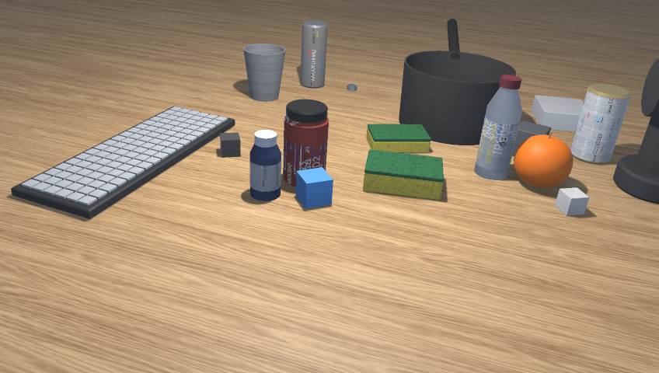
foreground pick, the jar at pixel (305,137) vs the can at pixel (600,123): The jar.
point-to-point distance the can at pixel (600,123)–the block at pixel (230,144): 23.6 inches.
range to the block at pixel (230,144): 34.7 inches.
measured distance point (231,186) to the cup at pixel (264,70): 14.0 inches.
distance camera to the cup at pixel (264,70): 42.7 inches.
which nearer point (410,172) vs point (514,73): Point (410,172).
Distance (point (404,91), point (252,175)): 15.2 inches.
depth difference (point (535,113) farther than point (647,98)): 12.1 inches.
